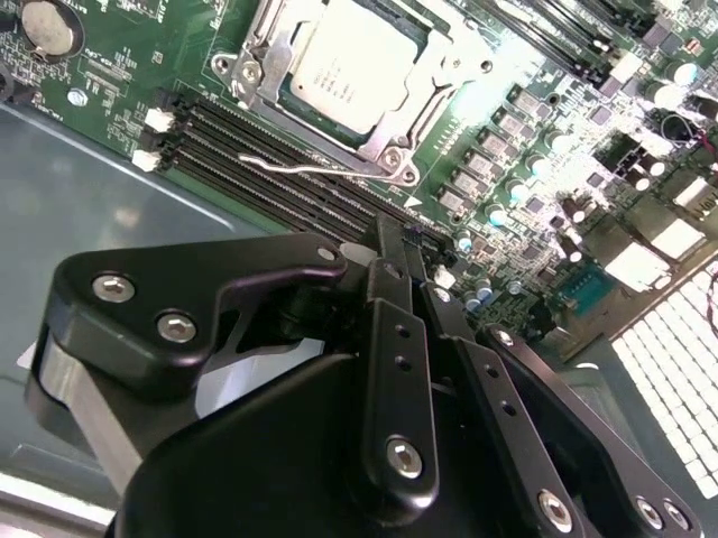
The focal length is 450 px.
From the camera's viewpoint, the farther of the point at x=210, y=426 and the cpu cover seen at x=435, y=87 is the cpu cover seen at x=435, y=87.
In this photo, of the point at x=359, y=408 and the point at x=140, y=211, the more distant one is the point at x=140, y=211.
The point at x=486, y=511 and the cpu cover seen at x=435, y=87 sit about 15.9 cm from each other.
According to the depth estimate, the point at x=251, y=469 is 6.0 cm from the camera.
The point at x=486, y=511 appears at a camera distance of 6.9 cm.
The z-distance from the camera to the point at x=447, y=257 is 21.3 cm.
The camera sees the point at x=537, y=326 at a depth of 23.2 cm.
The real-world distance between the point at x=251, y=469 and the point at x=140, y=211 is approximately 16.4 cm.
